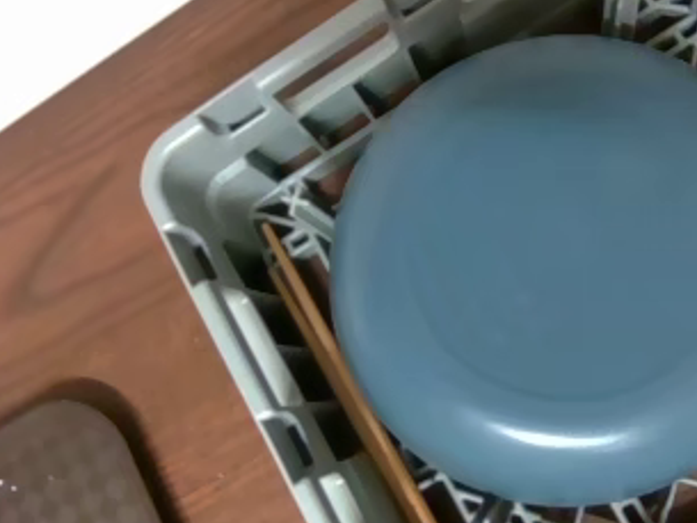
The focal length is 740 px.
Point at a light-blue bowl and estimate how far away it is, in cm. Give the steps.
Position in the image: (574, 256)
Edges: (496, 491), (643, 49)
Size in pixels = √((643 − 496)² + (491 − 49)²) = 466 px
Physical size ≈ 18.0 cm
Depth = focal length × physical size ÷ size in pixels = 740 × 18.0 ÷ 466 = 28.6 cm
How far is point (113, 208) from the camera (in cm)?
44.6
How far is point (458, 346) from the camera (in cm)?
27.9
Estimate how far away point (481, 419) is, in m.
0.28
